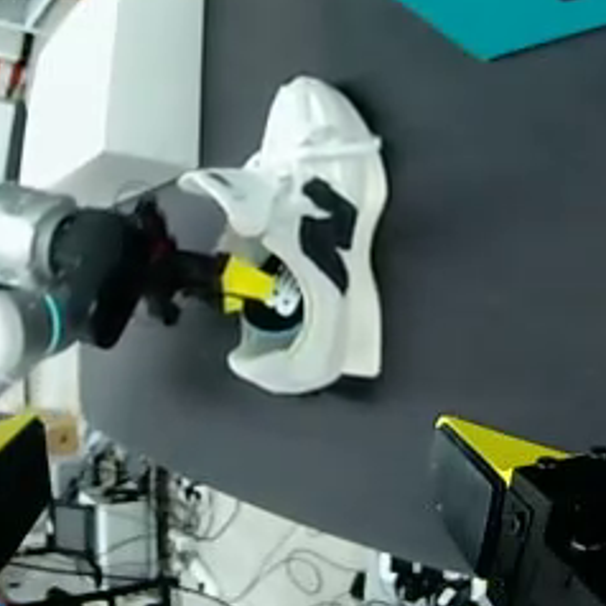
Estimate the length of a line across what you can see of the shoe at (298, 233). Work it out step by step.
Physical size ≈ 24.6 cm
Edges: (267, 117), (337, 378)
Size in the image = √((337 − 267)² + (378 − 117)²) = 270 px
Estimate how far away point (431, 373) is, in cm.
40.2
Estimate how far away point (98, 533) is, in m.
1.805
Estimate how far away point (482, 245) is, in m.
0.381
